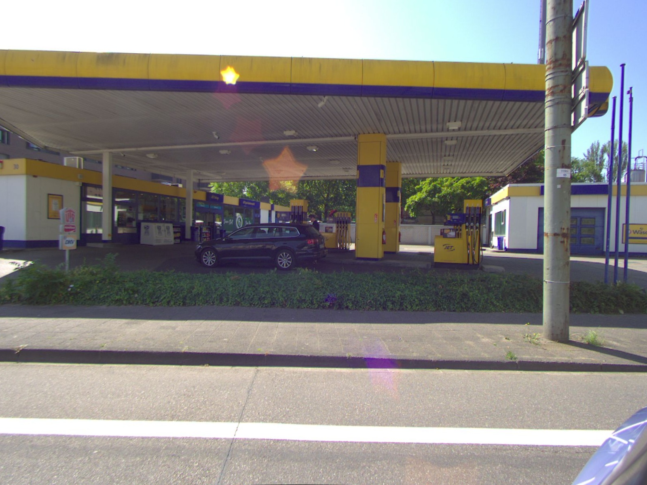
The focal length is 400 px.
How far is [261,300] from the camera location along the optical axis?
7626 mm

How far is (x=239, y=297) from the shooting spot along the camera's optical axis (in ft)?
25.1

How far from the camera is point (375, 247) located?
48.5ft

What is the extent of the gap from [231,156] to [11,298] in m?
13.8

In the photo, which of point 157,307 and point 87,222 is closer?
point 157,307

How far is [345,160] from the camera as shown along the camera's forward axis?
2141 centimetres

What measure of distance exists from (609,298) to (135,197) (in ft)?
84.5

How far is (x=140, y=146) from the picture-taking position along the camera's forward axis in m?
17.7

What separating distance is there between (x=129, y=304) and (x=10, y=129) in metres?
11.8

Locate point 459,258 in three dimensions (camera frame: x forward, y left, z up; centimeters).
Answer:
(1417, -466, -51)

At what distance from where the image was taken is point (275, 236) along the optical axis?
1299cm

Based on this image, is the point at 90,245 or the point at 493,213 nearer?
the point at 90,245

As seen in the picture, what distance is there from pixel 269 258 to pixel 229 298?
5.32 m

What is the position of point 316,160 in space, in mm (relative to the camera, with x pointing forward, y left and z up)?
(21393, 368, 4219)

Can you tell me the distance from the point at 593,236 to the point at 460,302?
28024 mm

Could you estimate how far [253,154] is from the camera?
1972 centimetres

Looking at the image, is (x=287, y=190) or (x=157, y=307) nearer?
(x=157, y=307)

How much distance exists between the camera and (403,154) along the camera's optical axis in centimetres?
1944

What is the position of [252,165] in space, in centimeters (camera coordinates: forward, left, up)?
(2337, 416, 436)

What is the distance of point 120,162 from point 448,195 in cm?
2841

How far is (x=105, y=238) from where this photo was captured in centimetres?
1855

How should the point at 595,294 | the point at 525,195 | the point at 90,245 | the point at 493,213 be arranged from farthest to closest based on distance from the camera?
the point at 493,213, the point at 525,195, the point at 90,245, the point at 595,294

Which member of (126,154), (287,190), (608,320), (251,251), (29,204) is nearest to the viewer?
(608,320)
